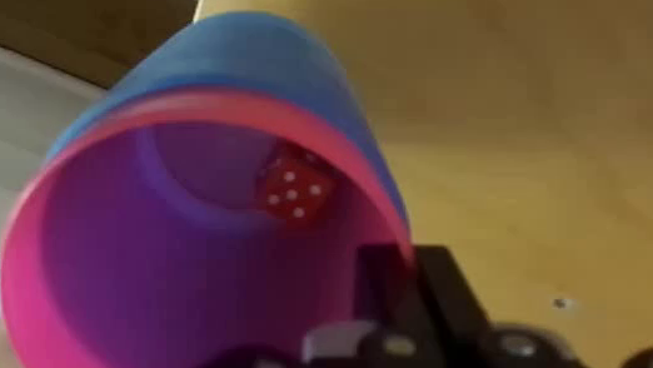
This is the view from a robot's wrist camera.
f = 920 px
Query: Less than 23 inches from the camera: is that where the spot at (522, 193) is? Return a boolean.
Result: true
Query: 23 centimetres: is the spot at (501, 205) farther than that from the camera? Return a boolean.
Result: true
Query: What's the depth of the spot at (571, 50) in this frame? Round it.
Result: Approximately 27 centimetres.
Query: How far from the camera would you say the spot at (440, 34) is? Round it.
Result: About 27 centimetres.
